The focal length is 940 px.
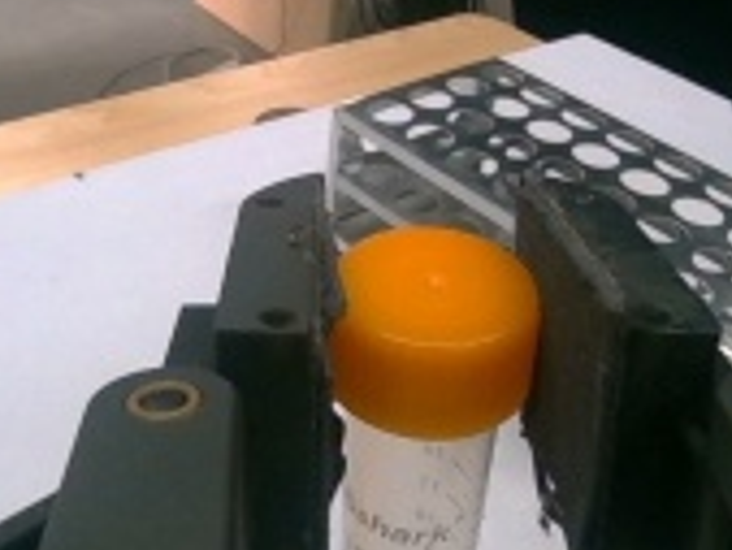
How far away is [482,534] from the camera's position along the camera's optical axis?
31.2 cm

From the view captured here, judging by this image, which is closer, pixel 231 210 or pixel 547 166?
pixel 547 166

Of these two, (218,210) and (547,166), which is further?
(218,210)

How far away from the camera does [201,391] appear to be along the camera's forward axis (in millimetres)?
74

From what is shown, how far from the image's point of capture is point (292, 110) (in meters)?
0.578

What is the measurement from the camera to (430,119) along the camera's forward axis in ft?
1.267

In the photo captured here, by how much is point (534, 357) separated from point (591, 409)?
0.052 ft

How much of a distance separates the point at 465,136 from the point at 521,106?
4.0 cm

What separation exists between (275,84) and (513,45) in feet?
0.658

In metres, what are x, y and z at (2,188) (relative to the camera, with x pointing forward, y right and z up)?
(0.472, -0.186, 0.044)

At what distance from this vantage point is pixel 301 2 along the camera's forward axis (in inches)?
76.51

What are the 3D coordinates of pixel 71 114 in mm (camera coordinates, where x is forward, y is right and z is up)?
(542, -173, 94)

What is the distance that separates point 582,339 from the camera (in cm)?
8.7

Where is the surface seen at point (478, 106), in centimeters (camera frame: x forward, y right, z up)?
(39.9, 4.7, 7.2)

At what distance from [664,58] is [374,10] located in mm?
730

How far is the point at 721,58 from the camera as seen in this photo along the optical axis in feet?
4.288

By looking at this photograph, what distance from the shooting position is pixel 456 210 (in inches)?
14.43

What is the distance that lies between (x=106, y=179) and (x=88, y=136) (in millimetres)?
83

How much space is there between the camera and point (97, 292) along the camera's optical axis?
1.270ft
